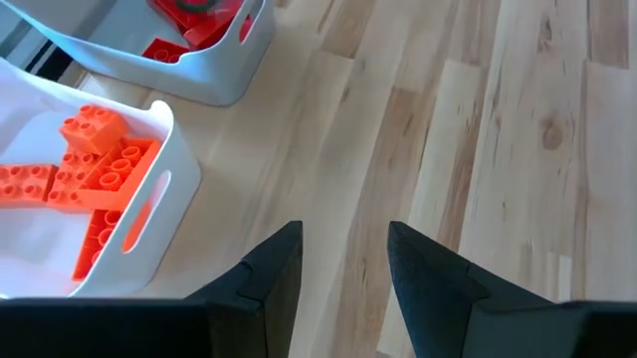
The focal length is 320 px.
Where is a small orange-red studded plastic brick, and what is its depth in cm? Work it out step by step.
Position in the image: (94, 129)
Endpoints: (75, 147), (112, 110)
Span in pixels = sqrt((112 - 75)**2 + (147 - 110)**2) = 52 px
True span ~ 4.1 cm
Depth = focal length * true span / span in pixels = 320 * 4.1 / 52 = 25.2 cm
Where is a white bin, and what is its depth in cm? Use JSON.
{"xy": [43, 232], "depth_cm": 25.7}
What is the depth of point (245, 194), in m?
0.27
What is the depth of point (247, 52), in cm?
28.0
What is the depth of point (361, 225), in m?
0.26
